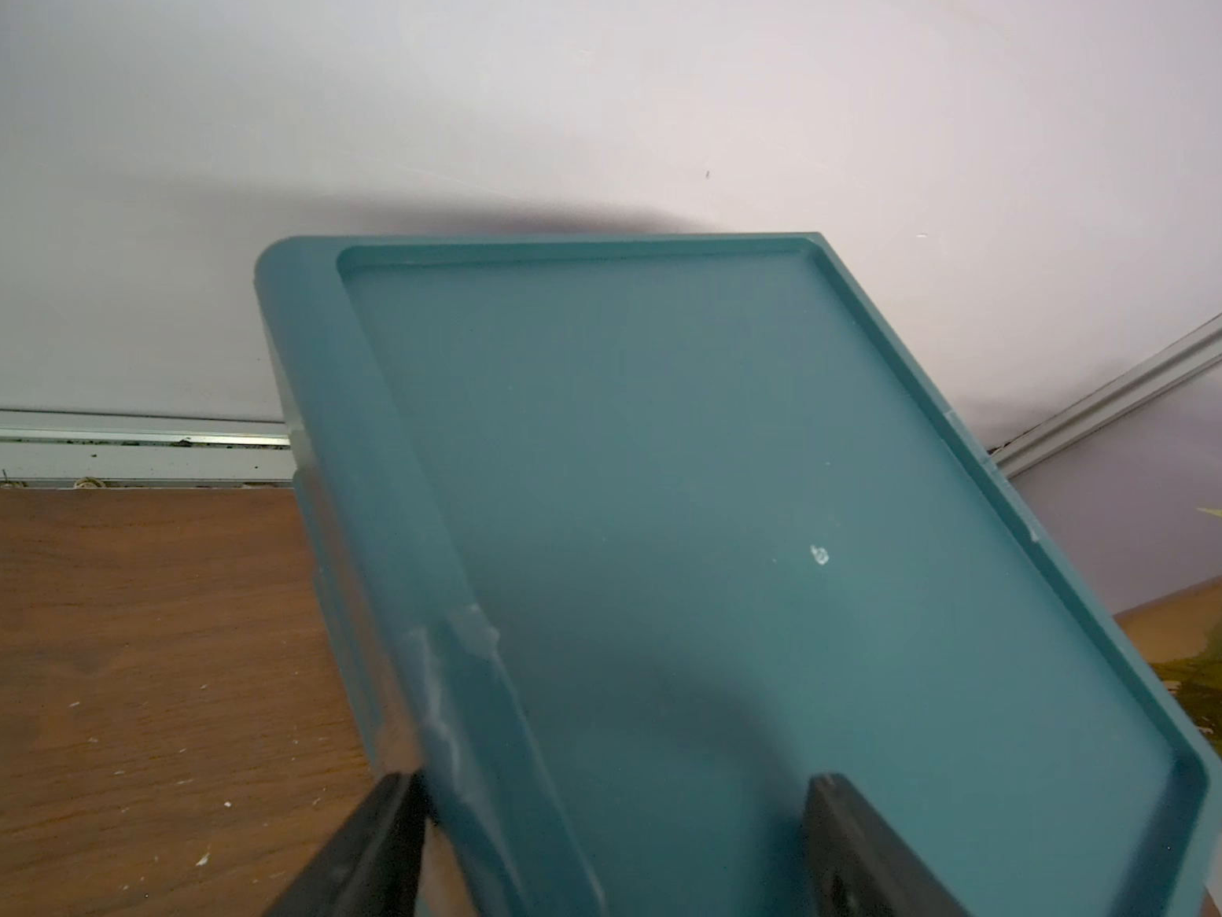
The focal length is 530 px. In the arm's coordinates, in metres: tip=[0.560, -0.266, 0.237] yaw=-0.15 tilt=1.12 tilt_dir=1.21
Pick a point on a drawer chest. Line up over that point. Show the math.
Drawer chest: pixel (690, 506)
Going straight down, the gripper lands at: (625, 767)
Offset right in the picture ~ 0.014 m
Offset up in the picture ~ 0.052 m
Picture right, in the arm's axes = (cos(yaw), sin(yaw)) = (cos(-0.15), sin(-0.15)) = (0.989, -0.149)
Picture up, in the arm's axes = (-sin(yaw), cos(yaw)) = (0.149, 0.989)
Move = offset right * picture right + offset up * picture up = 0.014 * (0.989, -0.149) + 0.052 * (0.149, 0.989) = (0.022, 0.049) m
New position = tip + move = (0.560, -0.266) + (0.022, 0.049) = (0.582, -0.217) m
Length of the move = sqrt(0.022**2 + 0.049**2) = 0.054 m
Already lined up (within 0.02 m)? 0.054 >= 0.02, so no
